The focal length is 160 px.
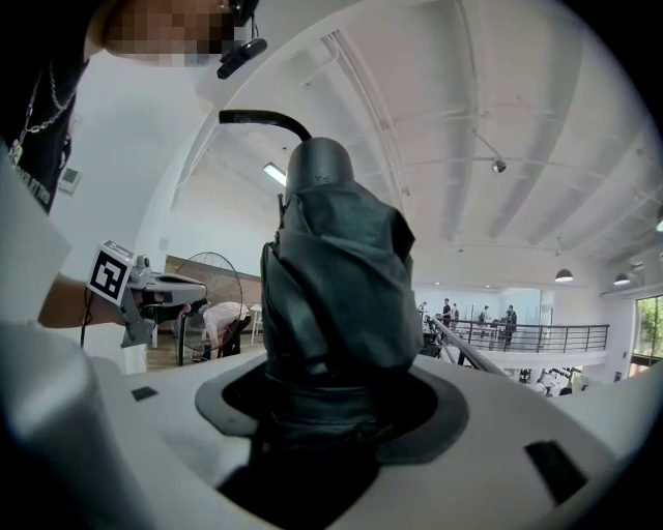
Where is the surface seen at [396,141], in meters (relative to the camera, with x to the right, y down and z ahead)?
(0.880, -1.752, 1.718)

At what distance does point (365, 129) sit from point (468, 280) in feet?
15.372

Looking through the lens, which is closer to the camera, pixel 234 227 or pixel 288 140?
pixel 288 140

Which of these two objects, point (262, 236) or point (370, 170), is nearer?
point (370, 170)

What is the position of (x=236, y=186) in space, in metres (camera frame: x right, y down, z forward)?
(-1.815, -1.560, 2.521)

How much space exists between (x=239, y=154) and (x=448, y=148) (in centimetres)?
319.0

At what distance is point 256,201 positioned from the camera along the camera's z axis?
117.02 inches

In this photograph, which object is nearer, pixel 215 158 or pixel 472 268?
pixel 215 158

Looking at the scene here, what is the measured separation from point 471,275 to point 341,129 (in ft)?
16.099

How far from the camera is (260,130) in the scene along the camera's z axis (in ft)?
5.271

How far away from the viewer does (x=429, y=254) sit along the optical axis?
4.577 metres

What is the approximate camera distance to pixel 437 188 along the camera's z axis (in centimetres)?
248.0

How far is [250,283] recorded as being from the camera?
3.196 m

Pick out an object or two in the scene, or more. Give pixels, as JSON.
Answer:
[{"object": "folded black umbrella", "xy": [337, 274]}]

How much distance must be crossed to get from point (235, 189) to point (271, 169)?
127.1 cm

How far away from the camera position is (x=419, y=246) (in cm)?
483.1

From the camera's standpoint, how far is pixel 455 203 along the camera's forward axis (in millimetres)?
2699

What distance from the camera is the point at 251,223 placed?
3.028m
